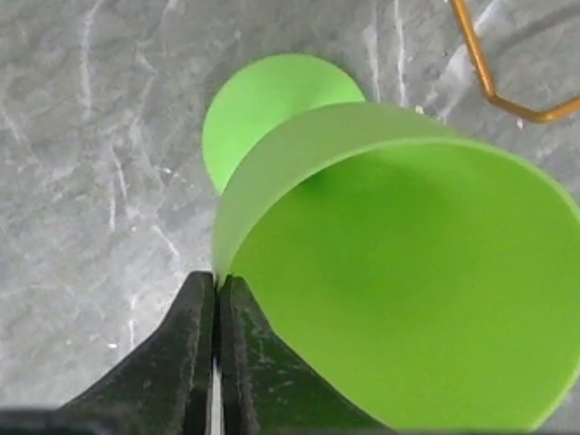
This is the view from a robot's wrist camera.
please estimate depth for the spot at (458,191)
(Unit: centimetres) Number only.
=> 19.6
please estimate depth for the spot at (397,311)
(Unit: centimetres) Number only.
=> 20.3
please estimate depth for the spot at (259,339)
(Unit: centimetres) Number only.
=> 10.4
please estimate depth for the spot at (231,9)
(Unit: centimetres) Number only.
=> 29.6
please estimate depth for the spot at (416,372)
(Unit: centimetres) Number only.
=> 18.5
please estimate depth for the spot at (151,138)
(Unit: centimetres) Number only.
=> 31.0
